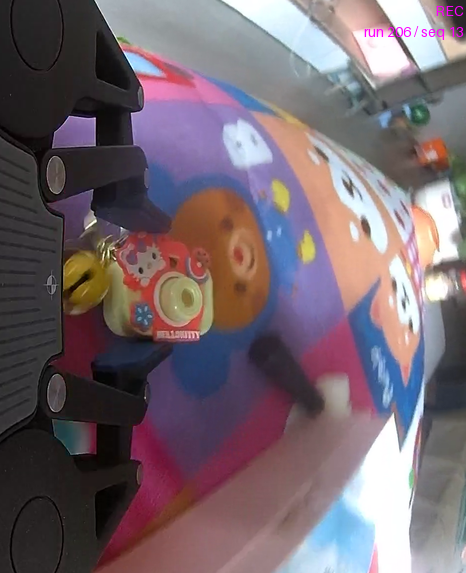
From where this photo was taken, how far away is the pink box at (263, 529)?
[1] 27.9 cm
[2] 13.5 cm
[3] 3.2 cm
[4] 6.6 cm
2
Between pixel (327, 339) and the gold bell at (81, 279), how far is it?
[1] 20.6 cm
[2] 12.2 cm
1
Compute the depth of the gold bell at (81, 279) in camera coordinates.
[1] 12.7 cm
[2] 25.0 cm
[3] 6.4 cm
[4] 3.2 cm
1
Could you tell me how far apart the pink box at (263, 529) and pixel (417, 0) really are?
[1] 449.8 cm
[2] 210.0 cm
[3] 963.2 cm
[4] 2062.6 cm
2
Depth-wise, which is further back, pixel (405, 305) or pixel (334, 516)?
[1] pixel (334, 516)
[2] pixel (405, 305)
2
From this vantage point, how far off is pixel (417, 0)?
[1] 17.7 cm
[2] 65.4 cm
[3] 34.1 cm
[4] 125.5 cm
4
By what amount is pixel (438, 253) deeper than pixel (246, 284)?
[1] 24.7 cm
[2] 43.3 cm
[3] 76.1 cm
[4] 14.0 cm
3
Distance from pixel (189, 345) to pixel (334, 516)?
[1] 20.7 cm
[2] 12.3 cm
2
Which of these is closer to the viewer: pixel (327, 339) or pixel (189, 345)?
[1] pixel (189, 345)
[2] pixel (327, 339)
1
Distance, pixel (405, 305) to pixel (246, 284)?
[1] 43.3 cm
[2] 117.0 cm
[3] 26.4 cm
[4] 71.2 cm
3
